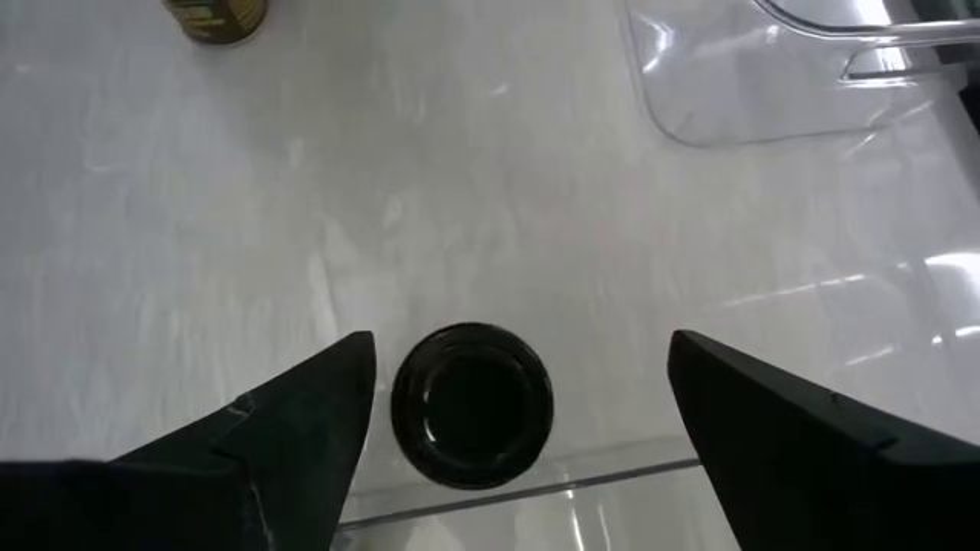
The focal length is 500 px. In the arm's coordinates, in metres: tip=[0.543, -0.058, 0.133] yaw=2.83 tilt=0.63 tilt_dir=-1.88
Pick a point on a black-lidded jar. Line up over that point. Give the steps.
Black-lidded jar: pixel (470, 404)
Going straight down, the gripper lands at: (525, 370)
Offset right in the image ≈ -0.015 m
Offset up in the image ≈ -0.009 m
Image right, in the arm's axes = (cos(yaw), sin(yaw)) = (cos(2.83), sin(2.83)) = (-0.952, 0.307)
Image up, in the arm's axes = (-sin(yaw), cos(yaw)) = (-0.307, -0.952)
Move = offset right * image right + offset up * image up = -0.015 * (-0.952, 0.307) + (-0.009) * (-0.307, -0.952) = (0.017, 0.004) m
Goal = tip + move = (0.543, -0.058) + (0.017, 0.004) = (0.560, -0.054) m
Distance to move = sqrt(0.017^2 + 0.004^2) = 0.017 m
Already lined up (within 0.02 m)? 0.017 < 0.02, so yes
